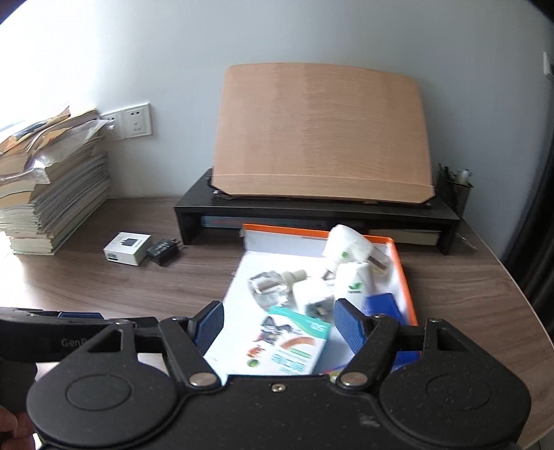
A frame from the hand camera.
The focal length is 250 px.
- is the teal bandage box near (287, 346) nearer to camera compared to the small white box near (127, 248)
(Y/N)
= Y
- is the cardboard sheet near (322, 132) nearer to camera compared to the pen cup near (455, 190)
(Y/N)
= Y
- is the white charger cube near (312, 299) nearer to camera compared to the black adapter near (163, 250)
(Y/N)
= Y
